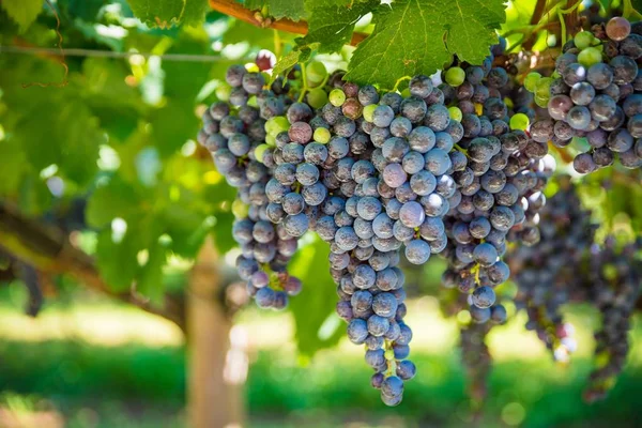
Question: From the grape bunch located at 489,182, how far is the green leaf located at 315,300, in inches? Digits only.
Answer: 12.6

Question: What depth would a depth sensor at the camera report for the grape bunch located at 489,182, in inches? Digits only.
Answer: 21.2

Question: I'd like to know how much farther the green leaf located at 315,300 is than point 365,153 from where the camera is. Answer in inches. Digits only.
Answer: 11.6

Question: How far into the scene is point 223,315, counting from the camera, in inches? Digits only.
Answer: 43.2

Question: Work out how far point 468,154 is from the camera's viewpoint. Answer in inches. Digits only.
Answer: 20.9

Question: From this vantage point, how far off is point 235,125, in inches? Digits only.
Answer: 22.6

Question: Q: distance between point 235,125 and point 365,153, in inches? Digits only.
Answer: 3.3

